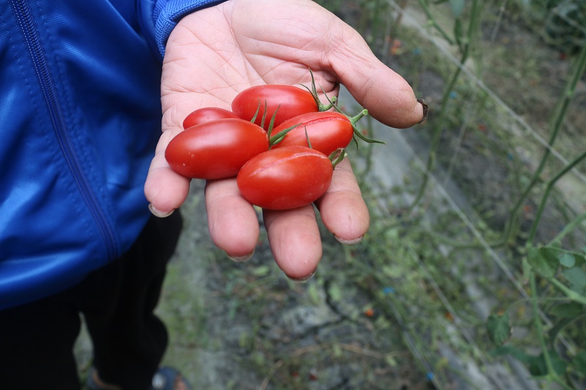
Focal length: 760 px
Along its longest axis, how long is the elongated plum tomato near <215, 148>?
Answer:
0.043 m
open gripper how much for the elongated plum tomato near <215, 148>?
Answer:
0.024 m
